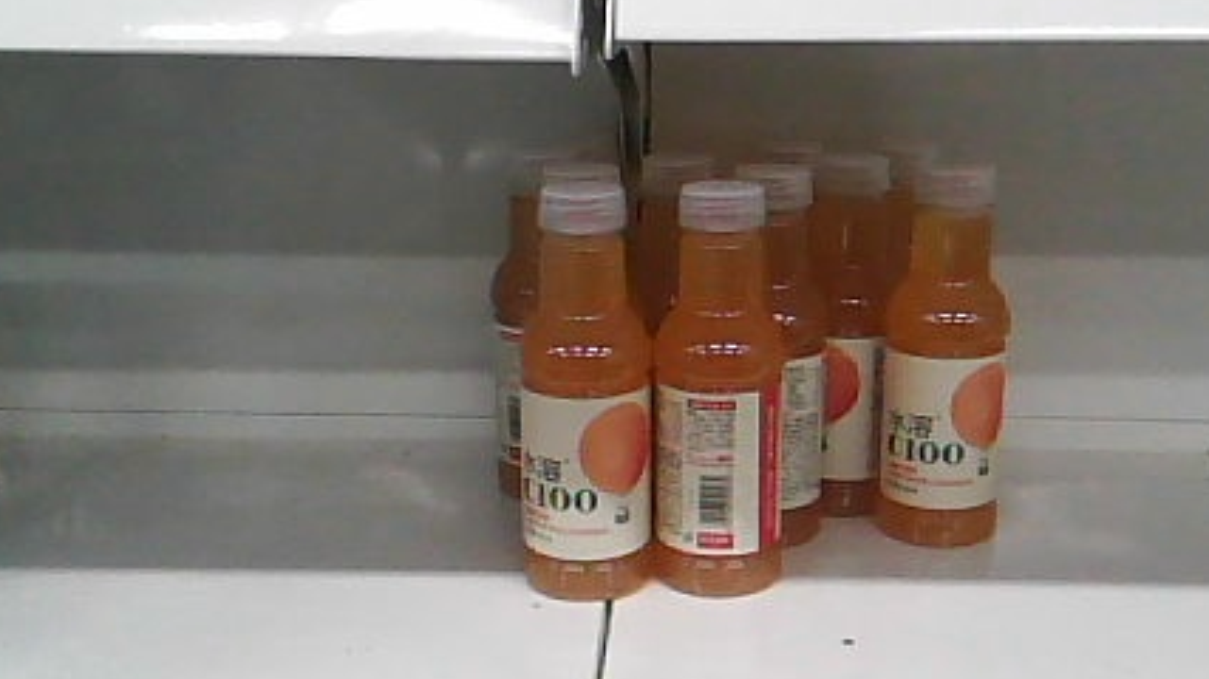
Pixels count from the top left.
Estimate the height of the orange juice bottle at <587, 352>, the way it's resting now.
190 mm
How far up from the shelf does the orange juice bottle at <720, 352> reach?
188 mm
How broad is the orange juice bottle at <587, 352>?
60 mm
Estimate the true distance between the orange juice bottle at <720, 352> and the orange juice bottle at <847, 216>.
136 mm
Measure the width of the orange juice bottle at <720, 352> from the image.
58 mm
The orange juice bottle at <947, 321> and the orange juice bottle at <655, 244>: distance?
154 mm
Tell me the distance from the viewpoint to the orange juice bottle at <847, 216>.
732 mm
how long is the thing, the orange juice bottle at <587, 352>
198 mm
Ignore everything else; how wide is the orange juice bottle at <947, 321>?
58 mm
